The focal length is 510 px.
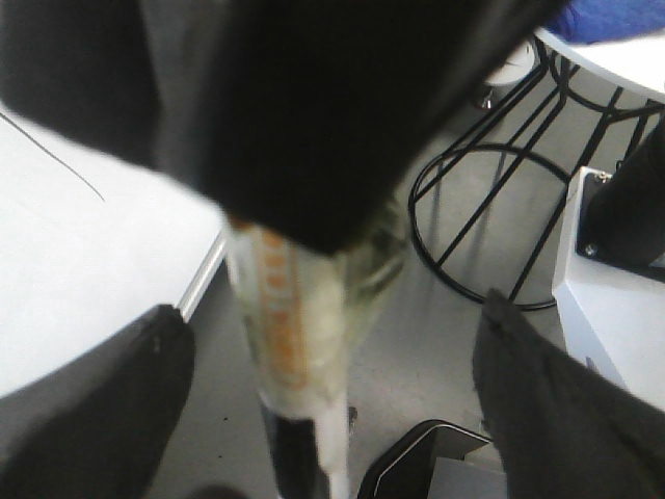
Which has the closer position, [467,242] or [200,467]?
[200,467]

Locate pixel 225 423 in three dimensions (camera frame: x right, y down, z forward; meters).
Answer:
(-0.227, 0.416, 1.081)

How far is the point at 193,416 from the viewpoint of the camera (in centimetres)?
108.7

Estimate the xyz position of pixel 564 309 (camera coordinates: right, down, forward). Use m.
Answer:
(0.183, 0.066, 0.407)

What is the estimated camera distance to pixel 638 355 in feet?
1.29

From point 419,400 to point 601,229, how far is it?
829mm

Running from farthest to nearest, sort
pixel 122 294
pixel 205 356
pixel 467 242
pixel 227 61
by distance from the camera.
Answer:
pixel 467 242
pixel 205 356
pixel 122 294
pixel 227 61

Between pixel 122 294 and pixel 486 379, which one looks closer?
pixel 486 379

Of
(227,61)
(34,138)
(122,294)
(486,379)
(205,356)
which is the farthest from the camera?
(205,356)

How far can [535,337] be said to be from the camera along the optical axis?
3.66 inches

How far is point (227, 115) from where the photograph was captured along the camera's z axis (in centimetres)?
4.8

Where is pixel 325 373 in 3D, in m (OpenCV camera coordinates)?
(-0.001, 0.024, 0.085)

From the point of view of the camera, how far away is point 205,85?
0.152ft

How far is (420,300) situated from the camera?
1.27m

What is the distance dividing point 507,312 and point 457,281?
124.8 cm

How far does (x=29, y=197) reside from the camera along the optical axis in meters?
0.32

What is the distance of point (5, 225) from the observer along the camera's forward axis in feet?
1.02

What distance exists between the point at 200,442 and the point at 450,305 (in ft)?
2.15

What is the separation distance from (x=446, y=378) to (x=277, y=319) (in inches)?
46.68

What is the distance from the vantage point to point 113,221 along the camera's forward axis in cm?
36.7

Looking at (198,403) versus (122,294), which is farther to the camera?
(198,403)

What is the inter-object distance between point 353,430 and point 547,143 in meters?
1.05

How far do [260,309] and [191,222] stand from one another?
367mm
